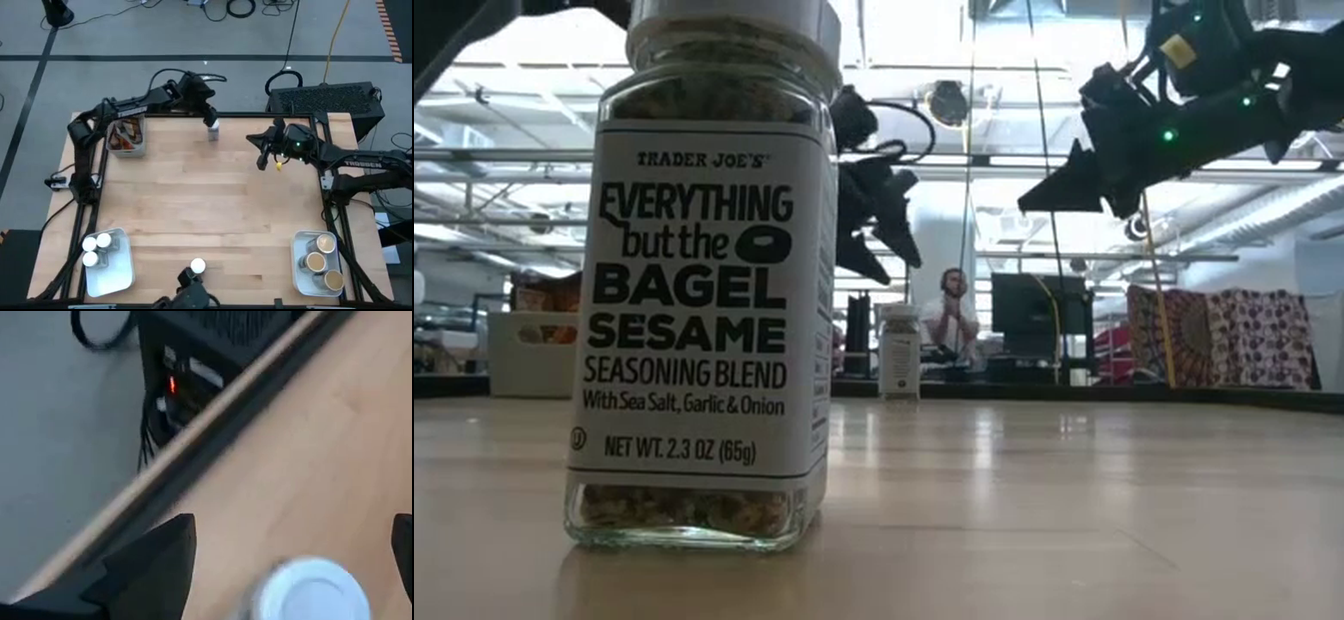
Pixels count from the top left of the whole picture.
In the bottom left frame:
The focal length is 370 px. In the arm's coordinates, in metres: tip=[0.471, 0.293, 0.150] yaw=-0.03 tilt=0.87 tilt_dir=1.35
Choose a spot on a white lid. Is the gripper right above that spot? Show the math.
White lid: at (314, 611)
Going straight down, the gripper lands at: (228, 608)
Offset right in the picture ≈ 0.018 m
Offset up in the picture ≈ -0.015 m
Picture right, in the arm's axes = (cos(yaw), sin(yaw)) = (cos(-0.03), sin(-0.03)) = (1.000, -0.030)
Picture up, in the arm's axes = (-sin(yaw), cos(yaw)) = (0.030, 1.000)
Move = offset right * picture right + offset up * picture up = 0.018 * (1.000, -0.030) + (-0.015) * (0.030, 1.000) = (0.018, -0.016) m
New position = tip + move = (0.471, 0.293) + (0.018, -0.016) = (0.489, 0.277) m
Distance to move = sqrt(0.018^2 + (-0.016)^2) = 0.024 m
Lined up (within 0.02 m)? 0.024 >= 0.02, so no
